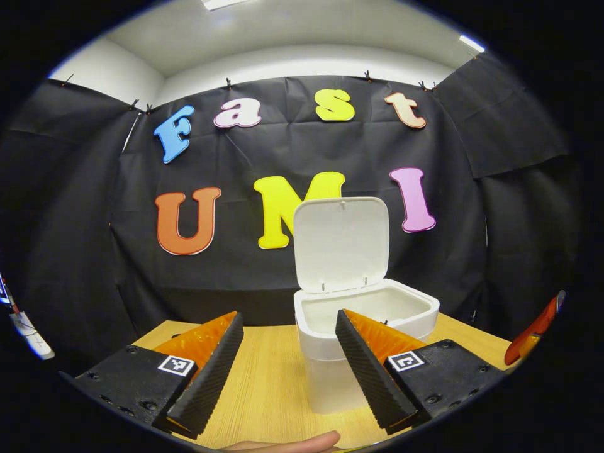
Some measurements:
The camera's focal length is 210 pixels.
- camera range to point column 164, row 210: 65.2 cm
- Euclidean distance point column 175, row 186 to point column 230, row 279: 46.9 cm
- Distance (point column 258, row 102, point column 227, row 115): 15.6 cm
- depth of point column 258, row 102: 74.1 cm
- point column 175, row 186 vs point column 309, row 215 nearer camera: point column 309, row 215
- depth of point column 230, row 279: 64.3 cm
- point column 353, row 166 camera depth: 72.4 cm
